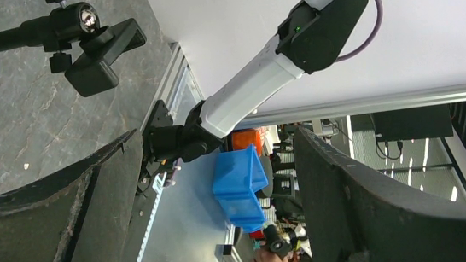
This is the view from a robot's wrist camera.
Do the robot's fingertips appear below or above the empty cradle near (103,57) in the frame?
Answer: below
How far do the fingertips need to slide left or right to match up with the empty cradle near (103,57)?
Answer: left by 8.1 centimetres
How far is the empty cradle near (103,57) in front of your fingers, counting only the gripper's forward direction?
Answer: 8.7 centimetres
